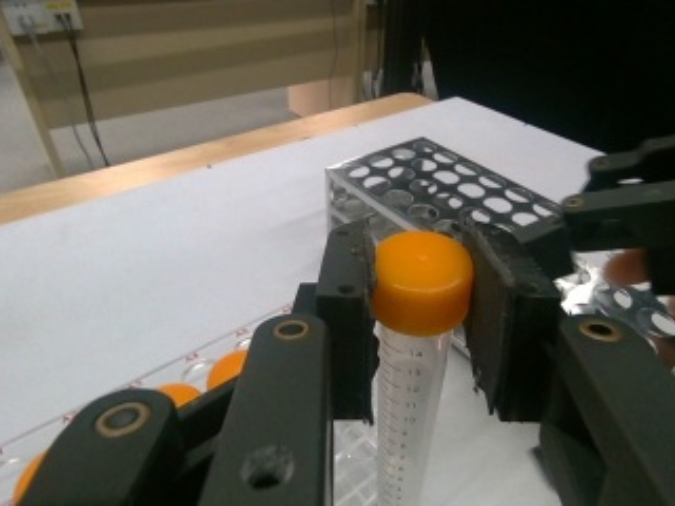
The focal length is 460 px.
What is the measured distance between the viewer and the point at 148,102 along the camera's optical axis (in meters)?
1.52

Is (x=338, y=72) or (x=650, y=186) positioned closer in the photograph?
(x=650, y=186)

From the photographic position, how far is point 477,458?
9.31 inches

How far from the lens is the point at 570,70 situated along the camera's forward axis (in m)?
1.10

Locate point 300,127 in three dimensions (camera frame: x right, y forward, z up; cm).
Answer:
(-4.9, 62.3, 16.9)

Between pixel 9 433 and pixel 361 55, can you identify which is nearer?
pixel 9 433

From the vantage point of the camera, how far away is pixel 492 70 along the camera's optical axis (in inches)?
52.58

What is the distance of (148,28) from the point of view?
4.622ft

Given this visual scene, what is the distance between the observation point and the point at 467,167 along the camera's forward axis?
34.4 centimetres

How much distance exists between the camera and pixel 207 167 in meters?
0.50

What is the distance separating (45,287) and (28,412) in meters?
0.11

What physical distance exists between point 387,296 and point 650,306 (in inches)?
7.95

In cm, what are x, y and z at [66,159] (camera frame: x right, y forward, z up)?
(-89.7, 157.8, 31.2)

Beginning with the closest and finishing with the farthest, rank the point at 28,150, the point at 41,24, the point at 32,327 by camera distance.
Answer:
the point at 32,327 < the point at 41,24 < the point at 28,150

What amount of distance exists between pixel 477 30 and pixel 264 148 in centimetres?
105.7

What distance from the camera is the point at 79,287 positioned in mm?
346

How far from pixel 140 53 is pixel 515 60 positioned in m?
1.11

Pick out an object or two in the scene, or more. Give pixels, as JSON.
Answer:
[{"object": "orange-capped tube", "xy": [412, 317]}]
